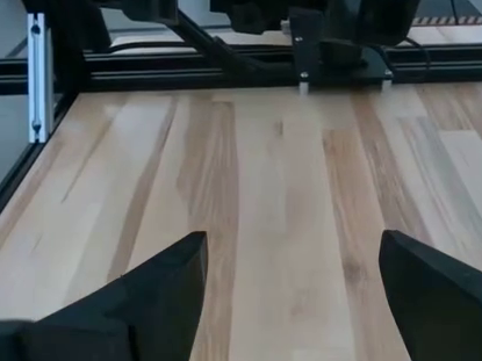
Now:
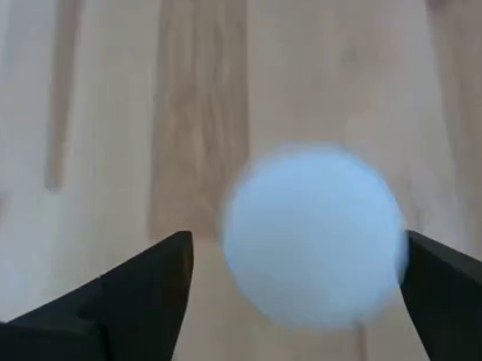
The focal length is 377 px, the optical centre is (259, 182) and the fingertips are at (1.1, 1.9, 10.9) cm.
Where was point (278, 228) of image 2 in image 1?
out of view
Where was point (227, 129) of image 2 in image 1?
[215, 352]
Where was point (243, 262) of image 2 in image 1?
out of view
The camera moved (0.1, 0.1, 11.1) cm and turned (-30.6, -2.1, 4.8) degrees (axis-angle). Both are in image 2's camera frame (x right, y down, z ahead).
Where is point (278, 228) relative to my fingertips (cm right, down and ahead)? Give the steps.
Same point in image 1: out of view, so can't triangulate
Estimated depth ~ 9.4 cm
Right of the camera = (x - centre x) * depth / focal length = (278 - 259) * 9.4 / 377 = 0.5 cm
Down from the camera = (y - centre y) * depth / focal length = (228 - 182) * 9.4 / 377 = 1.1 cm
From the fingertips = (right, down, depth) - fingertips = (0.5, 1.1, 9.4) - (1.1, 1.9, 10.9) = (-0.6, -0.8, -1.5) cm
Between the fingers? maybe
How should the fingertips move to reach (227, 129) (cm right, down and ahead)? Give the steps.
Same point in image 1: (215, 352)
Lens distortion: too large to triangulate
Estimated depth ~ 17.3 cm
Right of the camera = (x - centre x) * depth / focal length = (227 - 259) * 17.3 / 377 = -1.5 cm
Down from the camera = (y - centre y) * depth / focal length = (129 - 182) * 17.3 / 377 = -2.4 cm
From the fingertips = (right, down, depth) - fingertips = (-1.5, -2.4, 17.3) - (1.1, 1.9, 10.9) = (-2.6, -4.3, 6.4) cm
Between the fingers? no
